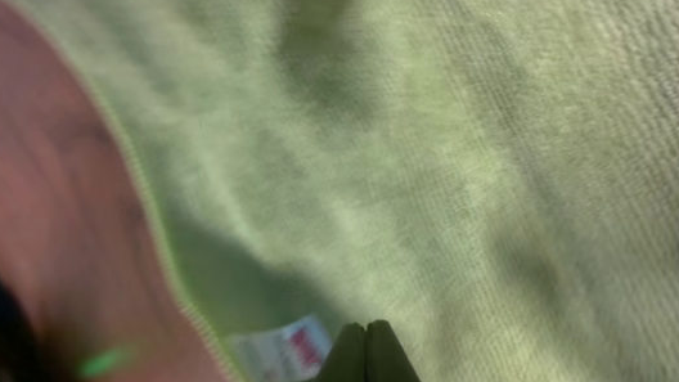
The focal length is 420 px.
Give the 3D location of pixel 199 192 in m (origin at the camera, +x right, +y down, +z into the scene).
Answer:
(-0.063, 0.001, 0.194)

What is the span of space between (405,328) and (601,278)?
6.0cm

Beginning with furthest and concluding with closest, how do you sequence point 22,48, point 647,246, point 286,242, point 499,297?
point 22,48 → point 286,242 → point 499,297 → point 647,246

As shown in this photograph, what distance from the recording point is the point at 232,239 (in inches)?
7.23

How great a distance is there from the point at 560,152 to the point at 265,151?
106 mm

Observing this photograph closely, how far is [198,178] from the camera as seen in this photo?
194 mm

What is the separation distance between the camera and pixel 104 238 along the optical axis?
0.837 ft

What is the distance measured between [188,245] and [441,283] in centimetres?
12.6

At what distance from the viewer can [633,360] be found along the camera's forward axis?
101 mm

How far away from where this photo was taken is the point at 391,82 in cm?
13.3

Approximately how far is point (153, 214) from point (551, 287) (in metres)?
0.185

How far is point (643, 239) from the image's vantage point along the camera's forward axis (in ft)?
0.320

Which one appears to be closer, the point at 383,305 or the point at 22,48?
the point at 383,305

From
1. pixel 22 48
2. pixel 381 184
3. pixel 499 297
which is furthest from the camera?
pixel 22 48

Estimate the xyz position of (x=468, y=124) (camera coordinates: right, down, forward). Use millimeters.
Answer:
(38, -19, 120)

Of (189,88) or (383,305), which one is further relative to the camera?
(189,88)

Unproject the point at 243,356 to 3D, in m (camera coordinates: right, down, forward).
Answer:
(-0.040, 0.070, 0.176)

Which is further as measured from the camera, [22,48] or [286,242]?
[22,48]

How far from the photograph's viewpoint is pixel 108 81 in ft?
0.778

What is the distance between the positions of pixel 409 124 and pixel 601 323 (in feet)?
0.253

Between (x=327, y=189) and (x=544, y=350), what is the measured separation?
3.38 inches

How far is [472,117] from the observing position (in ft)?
0.389

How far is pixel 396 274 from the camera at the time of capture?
13.7cm
